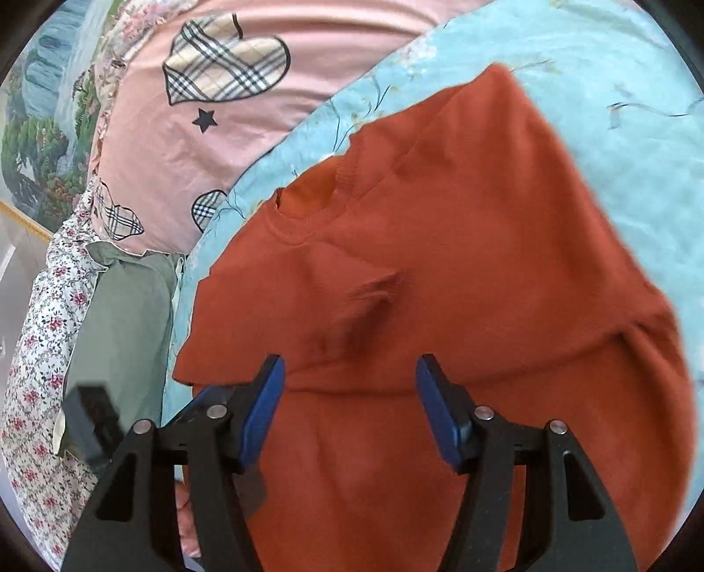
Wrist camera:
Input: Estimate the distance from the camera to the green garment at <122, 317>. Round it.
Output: It's roughly 0.51 m from the lens.
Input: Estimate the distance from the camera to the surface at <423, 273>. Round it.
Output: It's roughly 0.17 m from the lens.
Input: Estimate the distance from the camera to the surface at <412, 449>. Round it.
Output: It's roughly 0.13 m from the lens.
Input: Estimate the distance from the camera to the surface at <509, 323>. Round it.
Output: It's roughly 0.12 m from the lens.
